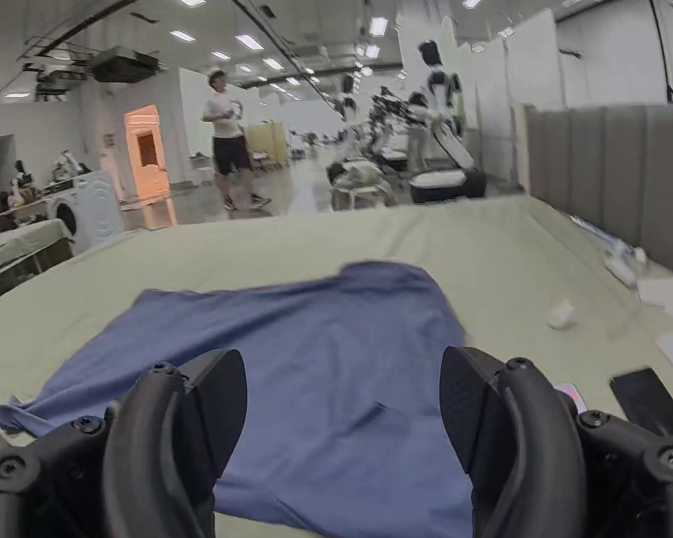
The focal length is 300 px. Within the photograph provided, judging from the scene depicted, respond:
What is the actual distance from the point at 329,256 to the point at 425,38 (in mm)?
6265

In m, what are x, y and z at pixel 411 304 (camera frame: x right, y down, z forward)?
(0.127, 0.063, 0.506)

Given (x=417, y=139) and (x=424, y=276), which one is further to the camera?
(x=417, y=139)

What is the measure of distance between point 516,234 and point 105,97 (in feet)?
29.861

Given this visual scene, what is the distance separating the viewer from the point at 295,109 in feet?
23.302

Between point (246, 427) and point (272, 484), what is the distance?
0.087 meters

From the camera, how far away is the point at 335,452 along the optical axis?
0.908ft

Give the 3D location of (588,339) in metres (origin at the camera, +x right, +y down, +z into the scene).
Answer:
(0.365, 0.119, 0.338)

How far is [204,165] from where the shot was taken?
22.081ft

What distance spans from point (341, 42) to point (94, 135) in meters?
7.254

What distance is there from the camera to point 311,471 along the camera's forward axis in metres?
0.259

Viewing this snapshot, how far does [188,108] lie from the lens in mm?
6245

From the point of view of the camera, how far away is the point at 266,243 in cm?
91.4

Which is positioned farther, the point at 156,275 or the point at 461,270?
the point at 156,275

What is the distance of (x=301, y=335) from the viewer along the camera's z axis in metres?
0.475

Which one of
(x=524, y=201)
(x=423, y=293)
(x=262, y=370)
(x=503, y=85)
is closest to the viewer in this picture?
(x=262, y=370)

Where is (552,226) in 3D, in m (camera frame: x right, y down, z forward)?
(0.627, -0.100, 0.728)

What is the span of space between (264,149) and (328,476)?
314.51 inches

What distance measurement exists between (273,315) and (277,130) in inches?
302.68

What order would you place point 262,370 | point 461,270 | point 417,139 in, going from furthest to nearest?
point 417,139 → point 461,270 → point 262,370

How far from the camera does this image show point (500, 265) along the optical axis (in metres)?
0.594

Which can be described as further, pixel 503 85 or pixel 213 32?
pixel 213 32

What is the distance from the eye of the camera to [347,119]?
363.5 centimetres
